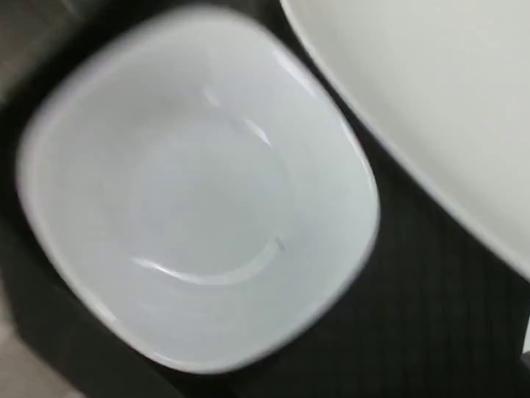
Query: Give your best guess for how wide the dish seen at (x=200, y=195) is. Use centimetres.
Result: The width of the dish seen at (x=200, y=195) is 12.5 cm.
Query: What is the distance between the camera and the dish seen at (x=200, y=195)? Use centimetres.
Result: From where the picture was taken, the dish seen at (x=200, y=195) is about 27.9 cm away.
